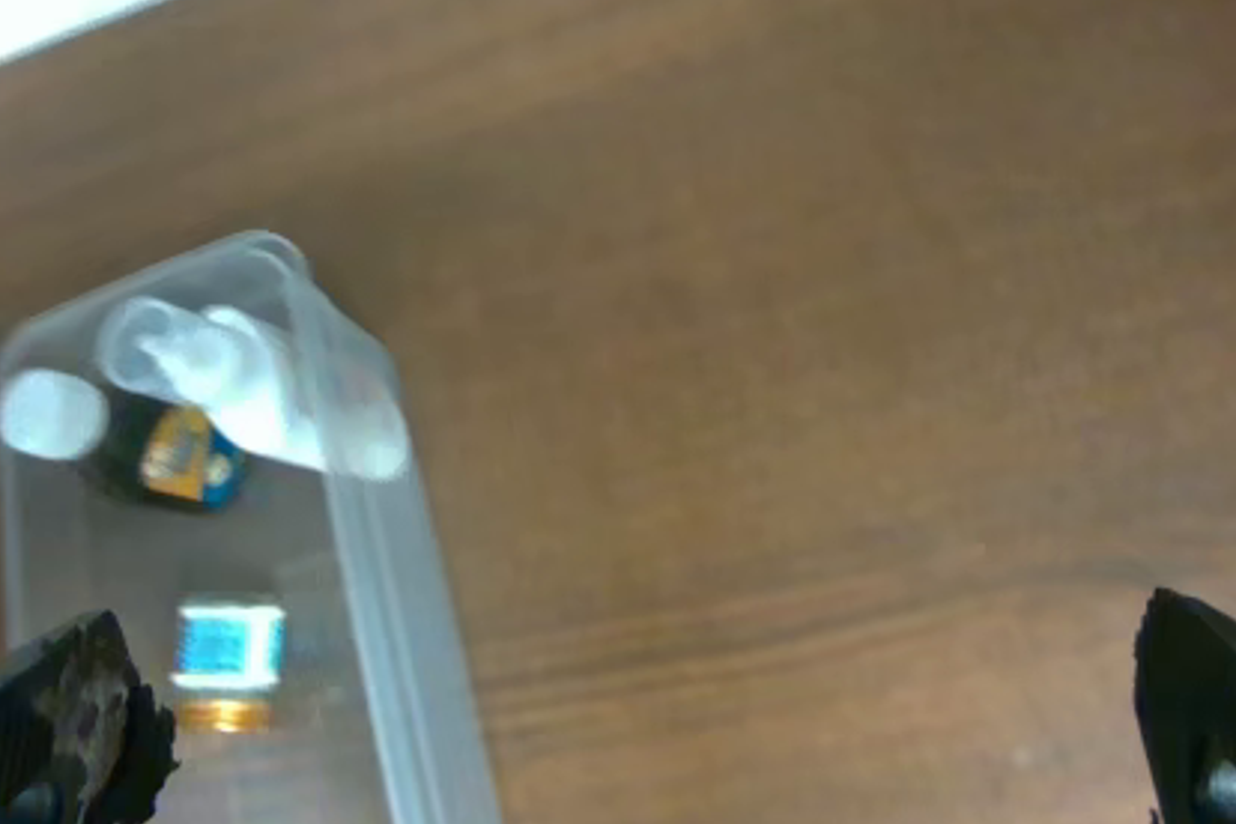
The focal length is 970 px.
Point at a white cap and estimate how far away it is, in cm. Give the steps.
Position in the image: (49, 416)
Edge pixels: (50, 371), (50, 458)
Size in the image = 458 - 371 = 87 px
Actual size ~ 3.1 cm
Distance = focal length * actual size / size in the image = 970 * 3.1 / 87 = 34.6 cm
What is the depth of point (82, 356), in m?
0.382
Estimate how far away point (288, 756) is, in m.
0.400
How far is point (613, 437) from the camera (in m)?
0.409
